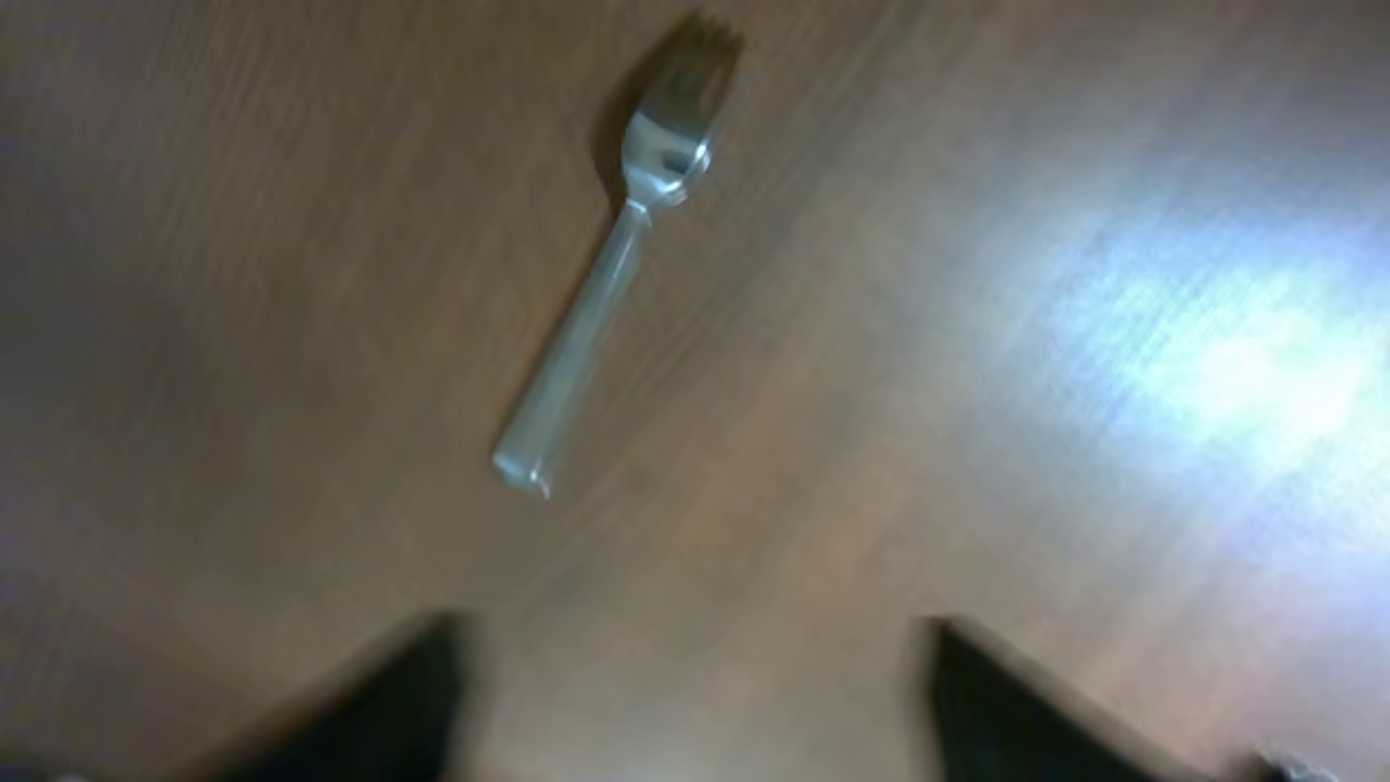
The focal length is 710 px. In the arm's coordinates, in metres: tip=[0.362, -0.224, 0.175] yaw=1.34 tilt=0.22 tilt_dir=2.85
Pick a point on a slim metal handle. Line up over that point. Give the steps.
Slim metal handle: at (524, 459)
Spot straight below the gripper: (685, 382)
Error right in the image ≈ -0.063 m
Error up in the image ≈ -0.030 m
Image right, in the arm's axes = (cos(yaw), sin(yaw)) = (cos(1.34), sin(1.34)) = (0.229, 0.973)
Image up, in the arm's axes = (-sin(yaw), cos(yaw)) = (-0.973, 0.229)
Move = error right × image right + error up × image up = -0.063 × (0.229, 0.973) + (-0.030) × (-0.973, 0.229) = (0.015, -0.068) m
Goal = tip + move = (0.362, -0.224) + (0.015, -0.068) = (0.377, -0.292) m
Distance to move = √(0.015² + (-0.068)²) = 0.070 m
Lined up before the move (within 0.02 m)? 0.070 ≥ 0.02, so no
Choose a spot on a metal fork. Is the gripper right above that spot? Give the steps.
Metal fork: at (667, 129)
Spot straight below the gripper: (685, 382)
Error right in the image ≈ -0.005 m
Error up in the image ≈ 0.092 m
Image right, in the arm's axes = (cos(yaw), sin(yaw)) = (cos(1.34), sin(1.34)) = (0.229, 0.973)
Image up, in the arm's axes = (-sin(yaw), cos(yaw)) = (-0.973, 0.229)
Move = error right × image right + error up × image up = -0.005 × (0.229, 0.973) + 0.092 × (-0.973, 0.229) = (-0.091, 0.016) m
Goal = tip + move = (0.362, -0.224) + (-0.091, 0.016) = (0.271, -0.208) m
Distance to move = √((-0.091)² + 0.016²) = 0.092 m
Lined up (within 0.02 m)? 0.092 ≥ 0.02, so no
